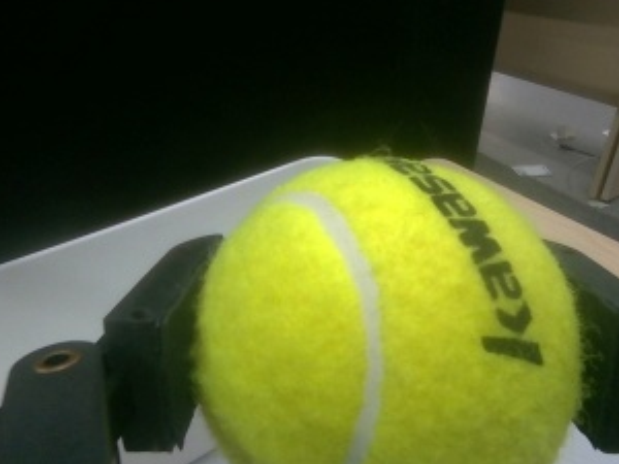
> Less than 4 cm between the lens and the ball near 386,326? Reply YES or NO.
NO
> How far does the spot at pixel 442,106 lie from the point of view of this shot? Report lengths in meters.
Its depth is about 1.344 m.
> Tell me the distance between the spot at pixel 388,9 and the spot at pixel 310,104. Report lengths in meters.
That's roughly 0.322 m.
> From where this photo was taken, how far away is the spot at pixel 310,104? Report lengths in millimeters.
The camera is 1245 mm from the spot at pixel 310,104.
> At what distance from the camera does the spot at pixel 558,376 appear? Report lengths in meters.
Depth: 0.060 m.
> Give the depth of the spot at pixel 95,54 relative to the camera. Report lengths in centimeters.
The camera is 92.7 cm from the spot at pixel 95,54.
